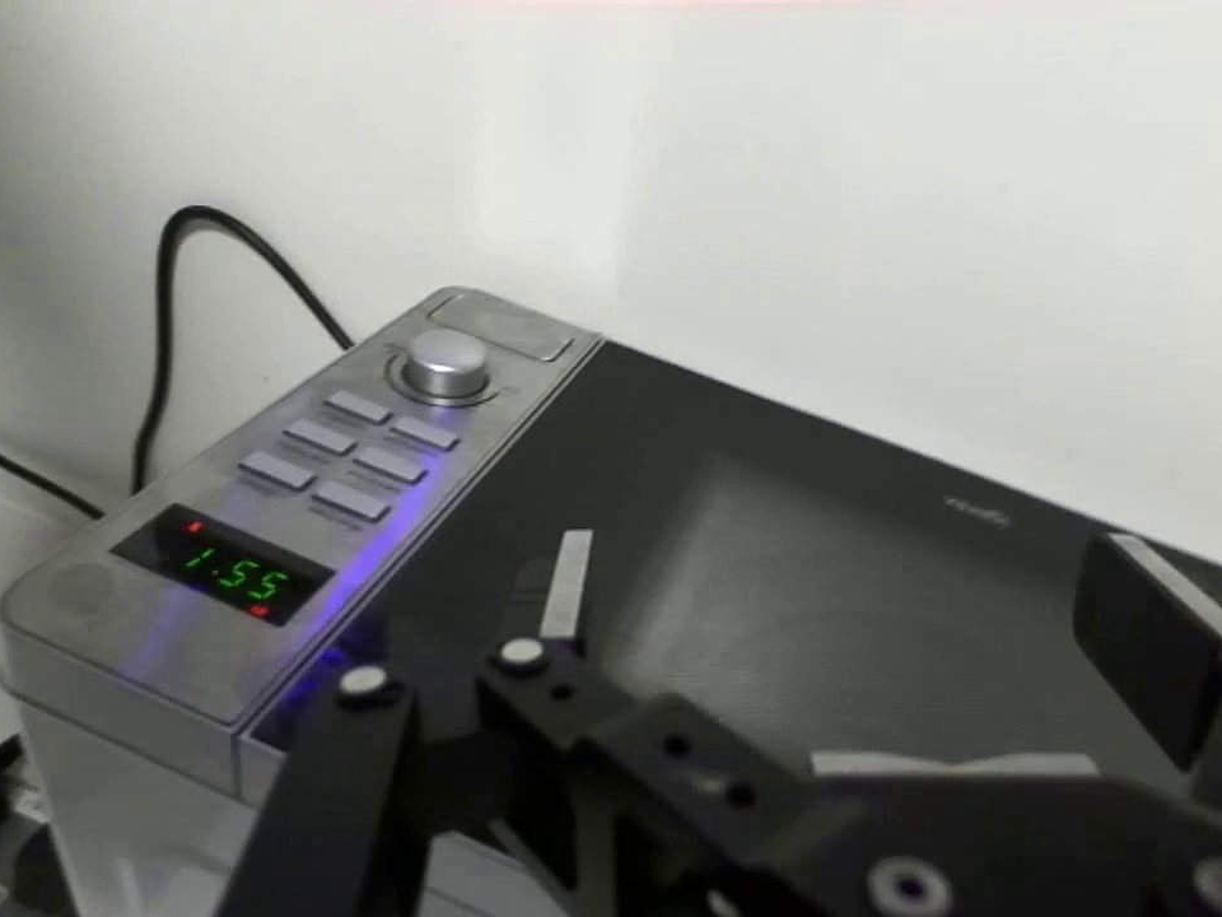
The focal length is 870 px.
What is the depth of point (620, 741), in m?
0.090
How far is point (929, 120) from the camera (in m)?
0.331
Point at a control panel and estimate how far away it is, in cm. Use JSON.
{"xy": [335, 445], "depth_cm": 29.8}
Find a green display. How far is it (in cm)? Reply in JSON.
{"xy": [227, 561], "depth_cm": 24.9}
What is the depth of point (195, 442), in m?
0.552
